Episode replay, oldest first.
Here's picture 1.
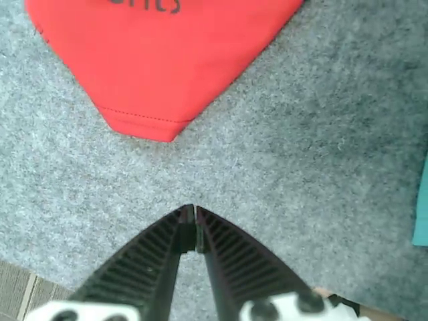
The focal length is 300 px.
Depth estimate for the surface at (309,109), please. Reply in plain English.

Relative to the camera, the surface at (309,109) sits at a depth of 7 inches.

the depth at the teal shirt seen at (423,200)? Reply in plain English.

The distance between the camera and the teal shirt seen at (423,200) comes out to 7 inches.

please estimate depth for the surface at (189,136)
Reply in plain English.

The distance between the camera and the surface at (189,136) comes out to 8 inches.

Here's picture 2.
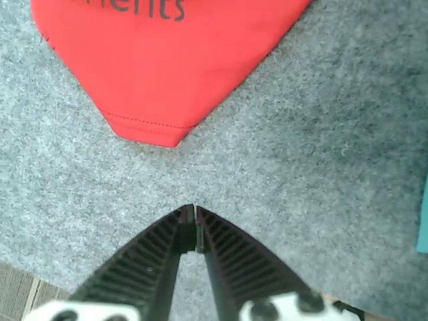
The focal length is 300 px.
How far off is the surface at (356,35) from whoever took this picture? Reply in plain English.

The scene depth at the surface at (356,35) is 7 inches.

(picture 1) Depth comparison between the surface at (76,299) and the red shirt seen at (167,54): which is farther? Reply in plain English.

Looking at the surface at (76,299) and the red shirt seen at (167,54), the one further back is the red shirt seen at (167,54).

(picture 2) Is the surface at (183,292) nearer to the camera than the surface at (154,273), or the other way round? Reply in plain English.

From the camera's viewpoint, the closer of the surface at (154,273) and the surface at (183,292) is the surface at (154,273).

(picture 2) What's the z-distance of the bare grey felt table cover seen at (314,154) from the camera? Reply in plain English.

From the look of it, the bare grey felt table cover seen at (314,154) is 8 inches from the camera.

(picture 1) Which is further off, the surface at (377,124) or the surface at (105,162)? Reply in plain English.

Between the surface at (377,124) and the surface at (105,162), the greater distance from the camera belongs to the surface at (105,162).

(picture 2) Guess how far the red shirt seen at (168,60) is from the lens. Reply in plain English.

The z-distance from the camera to the red shirt seen at (168,60) is 7 inches.

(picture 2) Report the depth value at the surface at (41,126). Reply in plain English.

The camera is separated from the surface at (41,126) by 9 inches.

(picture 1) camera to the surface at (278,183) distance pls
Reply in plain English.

In camera coordinates, the surface at (278,183) has a depth of 8 inches.

